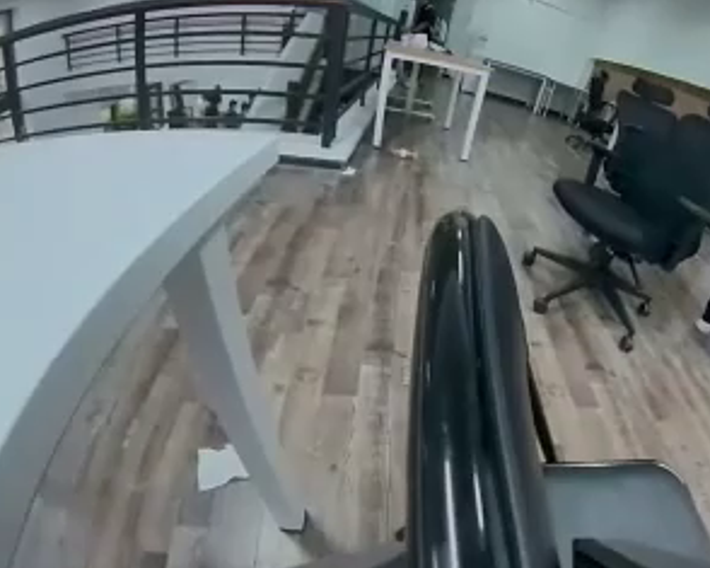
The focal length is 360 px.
**Question:** The point at (x=648, y=259) or the point at (x=549, y=192): which one is farther away from the camera? Tell me briefly.
**Answer:** The point at (x=549, y=192) lies farther out.

**Question:** The point at (x=361, y=117) vs the point at (x=390, y=436): is the first one nearer the camera?
**Answer:** No.

**Question:** What depth would a depth sensor at the camera report for the point at (x=339, y=397)? Tell me briefly.
**Answer:** Its depth is about 104.7 cm.

**Question:** Check whether the point at (x=679, y=235) lies at a greater depth than the point at (x=575, y=508).
**Answer:** Yes.

**Question:** how far is it the point at (x=361, y=117) to the point at (x=575, y=508)
Tell me briefly.
**Answer:** ~365.6 cm

**Question:** Q: distance between the point at (x=339, y=397) and the point at (x=390, y=436)? Tell me briefly.
**Answer:** About 19.4 cm apart.

